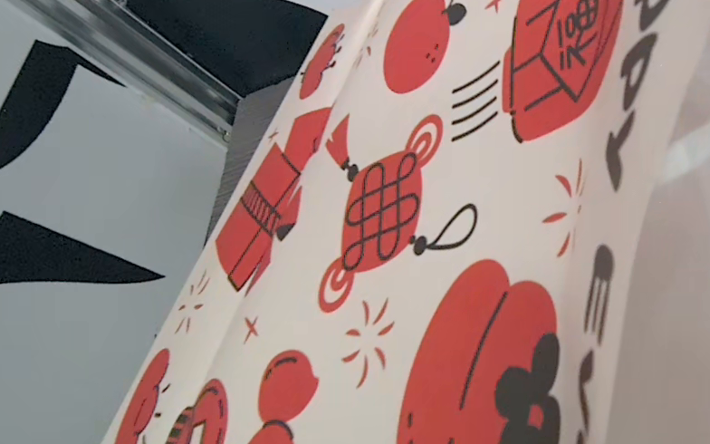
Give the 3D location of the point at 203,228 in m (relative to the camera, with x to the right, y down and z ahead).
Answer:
(-0.119, 0.003, 0.603)

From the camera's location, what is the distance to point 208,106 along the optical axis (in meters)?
0.60

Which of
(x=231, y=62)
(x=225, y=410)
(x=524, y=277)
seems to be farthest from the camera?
(x=231, y=62)

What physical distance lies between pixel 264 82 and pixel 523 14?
0.46m

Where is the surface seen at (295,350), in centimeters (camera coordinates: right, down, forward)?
(-1.3, 3.2, 18.2)

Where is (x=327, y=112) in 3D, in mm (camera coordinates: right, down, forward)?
(-8, -36, 225)

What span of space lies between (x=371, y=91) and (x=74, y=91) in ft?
1.29

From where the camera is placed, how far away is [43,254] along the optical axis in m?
0.50

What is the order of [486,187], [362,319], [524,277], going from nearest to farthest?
[524,277]
[486,187]
[362,319]

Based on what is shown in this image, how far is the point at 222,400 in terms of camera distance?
20.4 cm

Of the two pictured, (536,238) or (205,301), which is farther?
(205,301)

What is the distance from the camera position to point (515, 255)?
121mm

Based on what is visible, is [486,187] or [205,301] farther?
[205,301]

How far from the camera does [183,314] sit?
0.25 meters

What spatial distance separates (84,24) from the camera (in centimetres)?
52.7

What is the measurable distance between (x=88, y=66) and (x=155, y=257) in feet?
0.47

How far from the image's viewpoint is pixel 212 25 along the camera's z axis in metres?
0.55

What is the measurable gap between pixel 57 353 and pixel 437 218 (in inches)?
16.01

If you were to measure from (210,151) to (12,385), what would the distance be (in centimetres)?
22.6

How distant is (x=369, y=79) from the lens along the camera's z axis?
21.1 cm

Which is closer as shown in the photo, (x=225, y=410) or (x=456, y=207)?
(x=456, y=207)

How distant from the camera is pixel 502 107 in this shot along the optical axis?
0.479 feet

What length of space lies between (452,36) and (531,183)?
0.07m
